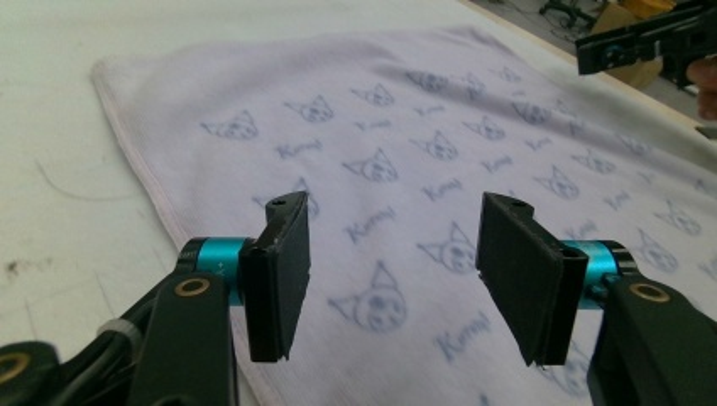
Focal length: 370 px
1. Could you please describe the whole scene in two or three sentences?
A pale lilac cloth printed with blue cartoon faces and lettering lies spread out on a light-coloured surface. Two black gripper jaws with teal fittings reach in from the bottom of the view. At the upper right, part of a hand can be seen beside a dark device, with some cluttered floor beyond.
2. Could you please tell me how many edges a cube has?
Twelve edges
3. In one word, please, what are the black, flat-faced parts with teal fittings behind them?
Gripper
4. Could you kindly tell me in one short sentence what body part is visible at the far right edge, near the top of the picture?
It is part of a person's hand.
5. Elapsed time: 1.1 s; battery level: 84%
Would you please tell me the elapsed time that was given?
1.1 s
6. Need to know if pixel (x=65, y=271) is further from the camera than pixel (x=533, y=261). Return a boolean.
True
7. distance from camera to the towel at pixel (x=405, y=127)? No need to be exact.
About 0.24 metres.
